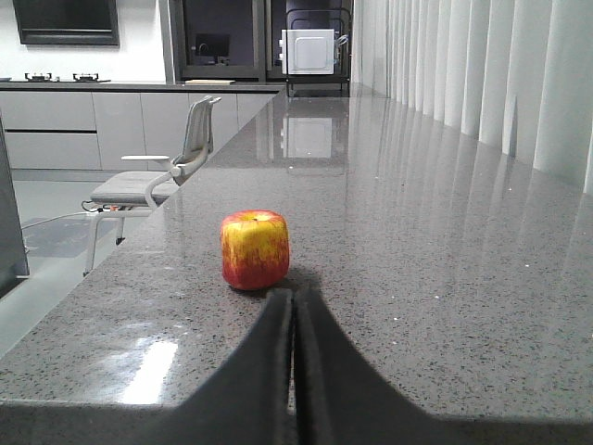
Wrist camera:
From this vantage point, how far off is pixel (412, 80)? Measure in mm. 1999
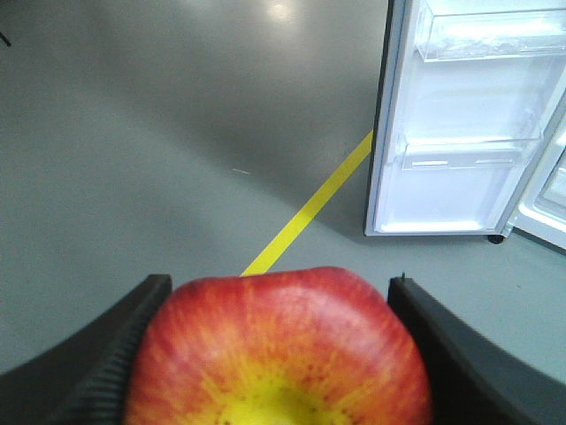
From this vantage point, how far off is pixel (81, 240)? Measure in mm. 1434
